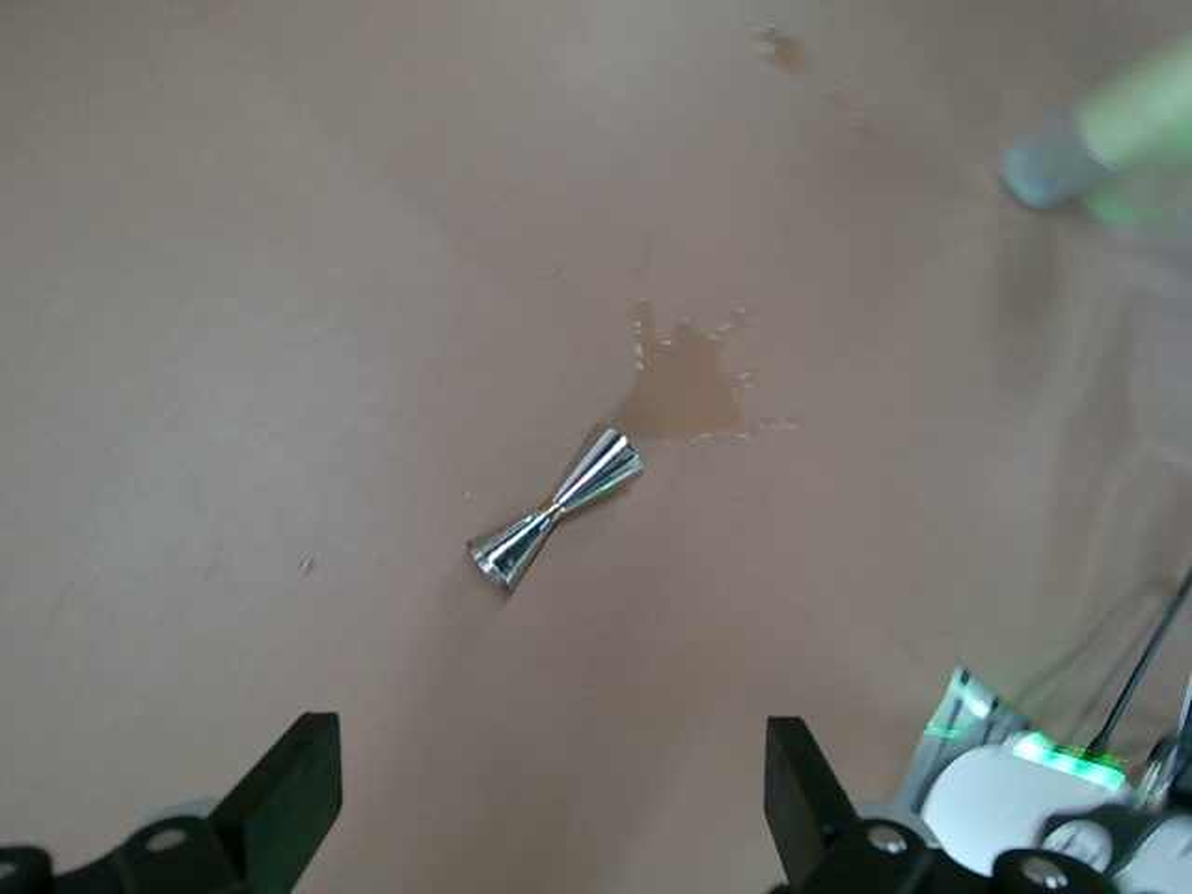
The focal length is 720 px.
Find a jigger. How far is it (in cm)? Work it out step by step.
Position in the image: (555, 509)
Endpoints: (483, 573), (626, 439)
Span in the image = √((626 − 483)² + (573 − 439)²) = 196 px
Actual span ≈ 13.6 cm
Distance from the camera = focal length × actual span / span in the image = 720 × 13.6 / 196 = 50.0 cm
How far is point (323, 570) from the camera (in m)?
0.422
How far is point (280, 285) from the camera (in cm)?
44.1
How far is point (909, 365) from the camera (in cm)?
63.3
